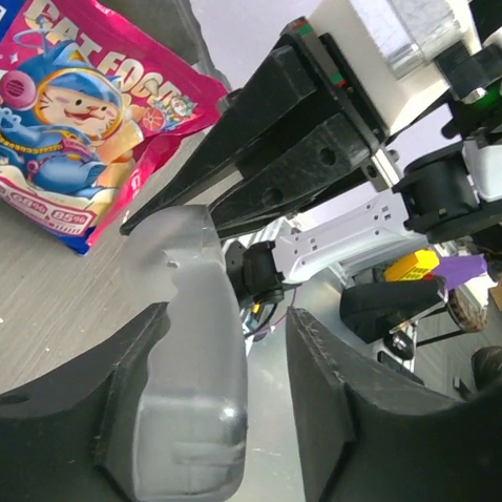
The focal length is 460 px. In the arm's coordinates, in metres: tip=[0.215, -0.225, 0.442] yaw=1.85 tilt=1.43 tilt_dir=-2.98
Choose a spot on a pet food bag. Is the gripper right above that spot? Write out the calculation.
Pet food bag: at (43, 92)
Going straight down, the gripper lands at: (214, 311)
Error right in the image ~ -0.035 m
Error up in the image ~ 0.263 m
Image right, in the arm's axes = (cos(yaw), sin(yaw)) = (cos(1.85), sin(1.85)) = (-0.276, 0.961)
Image up, in the arm's axes = (-sin(yaw), cos(yaw)) = (-0.961, -0.276)
Move = error right * image right + error up * image up = -0.035 * (-0.276, 0.961) + 0.263 * (-0.961, -0.276) = (-0.243, -0.106) m
New position = tip + move = (0.215, -0.225) + (-0.243, -0.106) = (-0.028, -0.331) m
Length of the move = sqrt((-0.243)**2 + (-0.106)**2) = 0.265 m
Lined up (within 0.02 m)? 0.265 >= 0.02, so no
